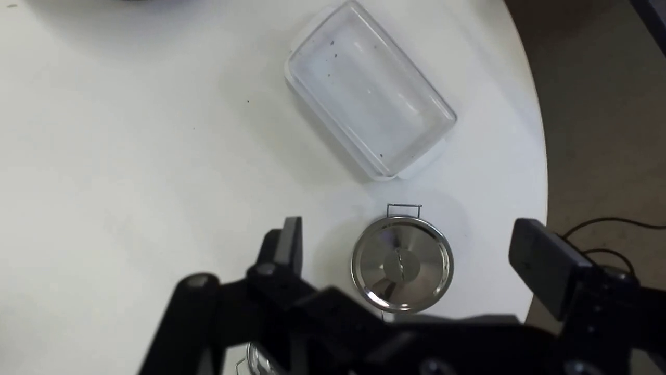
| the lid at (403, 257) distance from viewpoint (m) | 0.37 |
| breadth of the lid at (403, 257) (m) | 0.10 |
